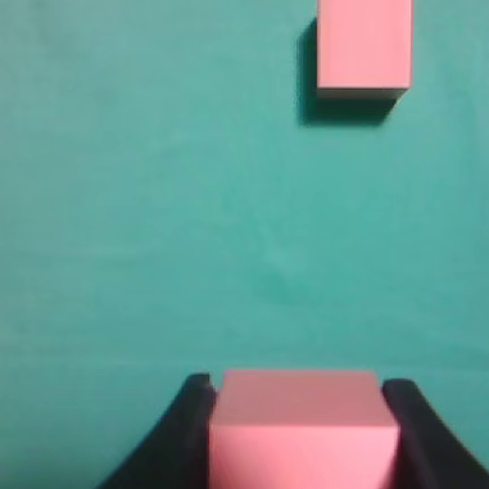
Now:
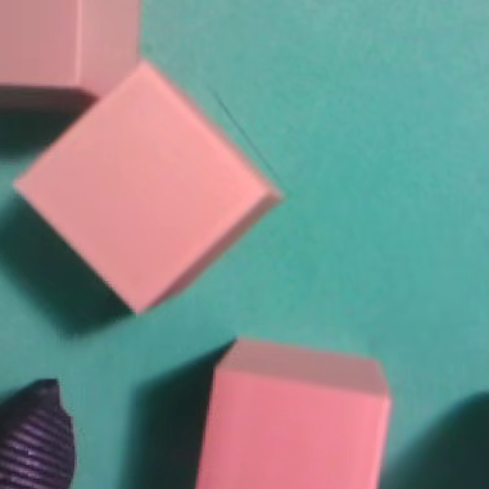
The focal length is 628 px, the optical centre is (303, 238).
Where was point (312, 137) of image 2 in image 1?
out of view
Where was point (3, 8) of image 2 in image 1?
out of view
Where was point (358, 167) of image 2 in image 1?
out of view
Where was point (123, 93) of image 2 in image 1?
out of view
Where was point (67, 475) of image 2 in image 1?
on the gripper
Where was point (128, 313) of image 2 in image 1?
out of view
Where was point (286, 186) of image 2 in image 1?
out of view
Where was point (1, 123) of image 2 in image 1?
out of view
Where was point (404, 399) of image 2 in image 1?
out of view
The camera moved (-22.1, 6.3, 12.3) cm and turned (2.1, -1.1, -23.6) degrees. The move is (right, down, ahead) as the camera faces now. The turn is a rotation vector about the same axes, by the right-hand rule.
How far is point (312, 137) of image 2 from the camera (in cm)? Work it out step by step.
In image 1: out of view, so can't triangulate
Depth ≈ 12.9 cm
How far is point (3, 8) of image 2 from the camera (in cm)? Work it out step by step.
In image 1: out of view, so can't triangulate
Depth ≈ 9.9 cm
